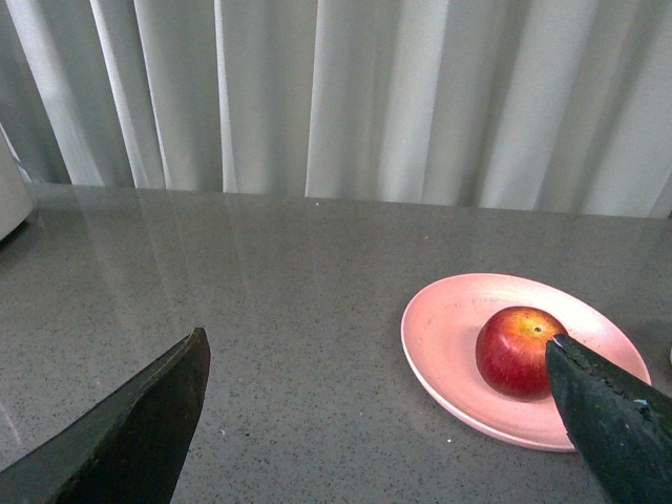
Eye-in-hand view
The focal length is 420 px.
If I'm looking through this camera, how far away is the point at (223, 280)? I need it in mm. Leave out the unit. 536
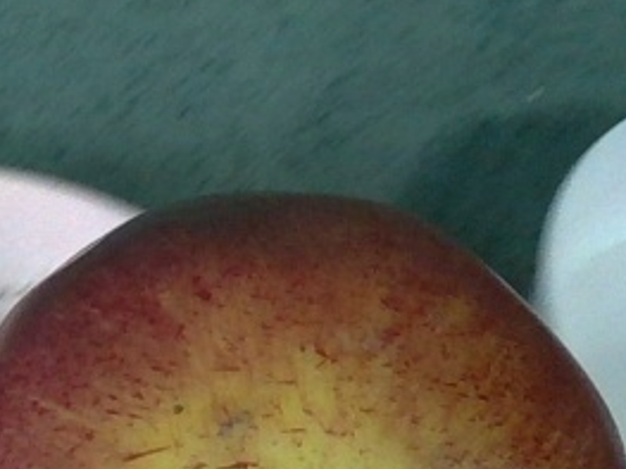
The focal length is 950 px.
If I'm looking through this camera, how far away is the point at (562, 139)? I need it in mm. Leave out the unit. 281
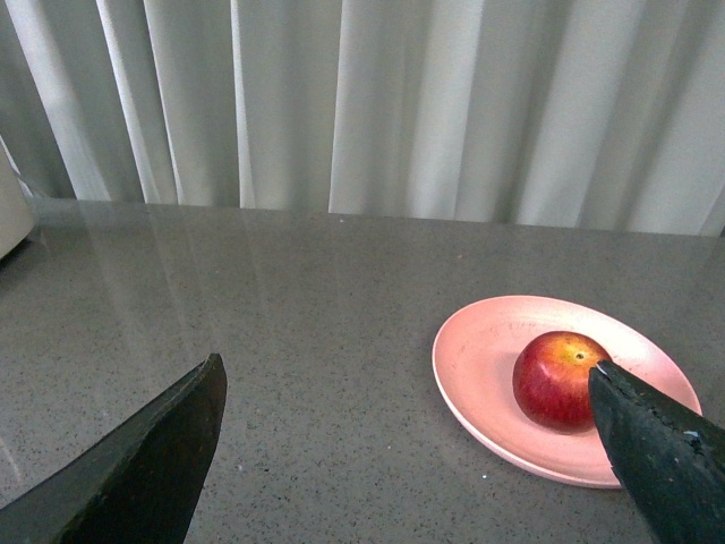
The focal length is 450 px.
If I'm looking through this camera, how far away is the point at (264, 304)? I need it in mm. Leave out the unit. 533
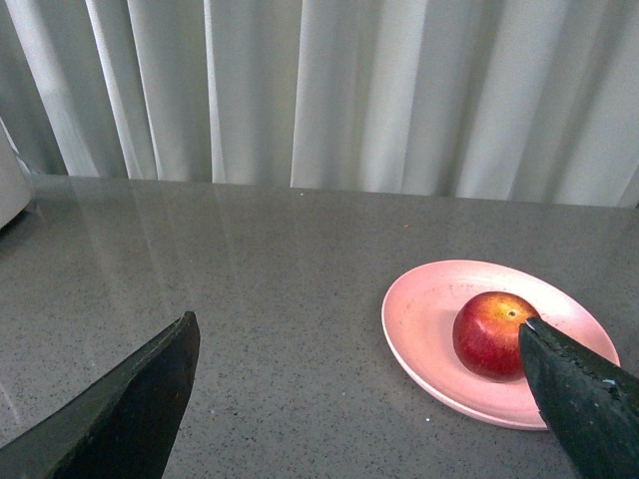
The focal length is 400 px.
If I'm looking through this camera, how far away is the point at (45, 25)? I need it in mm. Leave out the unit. 634
